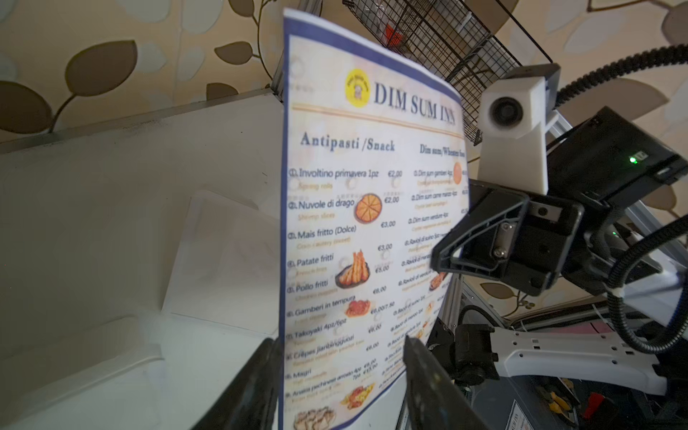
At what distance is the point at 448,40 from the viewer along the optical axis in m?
0.483

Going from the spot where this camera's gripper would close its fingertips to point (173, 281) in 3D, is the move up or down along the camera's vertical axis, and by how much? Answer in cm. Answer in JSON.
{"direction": "down", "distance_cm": 2.5}

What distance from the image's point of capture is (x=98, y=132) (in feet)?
1.323

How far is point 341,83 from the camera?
0.095m

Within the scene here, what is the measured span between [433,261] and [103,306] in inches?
15.91

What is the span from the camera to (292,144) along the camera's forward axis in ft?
0.289

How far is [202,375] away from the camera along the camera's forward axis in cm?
32.4

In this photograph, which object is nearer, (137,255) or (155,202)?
(137,255)

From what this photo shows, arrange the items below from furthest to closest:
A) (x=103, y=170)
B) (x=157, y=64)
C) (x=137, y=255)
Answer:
(x=157, y=64) > (x=103, y=170) > (x=137, y=255)

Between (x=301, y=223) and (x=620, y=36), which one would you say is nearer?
(x=301, y=223)

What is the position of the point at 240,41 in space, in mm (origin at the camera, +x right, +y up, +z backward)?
(-231, 365, -538)

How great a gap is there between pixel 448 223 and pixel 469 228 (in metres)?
0.017

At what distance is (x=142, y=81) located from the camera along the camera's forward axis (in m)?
0.435

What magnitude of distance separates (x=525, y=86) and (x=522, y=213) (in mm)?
86

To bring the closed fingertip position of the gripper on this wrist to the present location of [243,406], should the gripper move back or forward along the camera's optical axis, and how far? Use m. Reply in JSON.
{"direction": "back", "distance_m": 0.033}

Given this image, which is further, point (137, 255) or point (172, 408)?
point (137, 255)

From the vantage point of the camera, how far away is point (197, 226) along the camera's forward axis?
0.244 meters

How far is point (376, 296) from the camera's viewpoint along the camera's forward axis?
142mm

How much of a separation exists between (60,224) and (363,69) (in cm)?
45.5

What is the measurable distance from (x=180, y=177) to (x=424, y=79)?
1.519 feet

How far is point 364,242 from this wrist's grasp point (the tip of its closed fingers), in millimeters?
48

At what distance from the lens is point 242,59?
0.577m

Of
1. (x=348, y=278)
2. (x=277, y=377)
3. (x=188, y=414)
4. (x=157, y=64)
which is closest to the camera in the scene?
(x=277, y=377)

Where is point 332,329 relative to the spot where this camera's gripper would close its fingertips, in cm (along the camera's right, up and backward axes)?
(-0.6, -0.7, -3.2)

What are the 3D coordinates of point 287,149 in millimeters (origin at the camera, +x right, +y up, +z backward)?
(-20, 22, -87)

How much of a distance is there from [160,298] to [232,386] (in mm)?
362

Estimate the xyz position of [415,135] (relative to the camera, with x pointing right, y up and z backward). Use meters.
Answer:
(0.039, 0.040, -0.129)
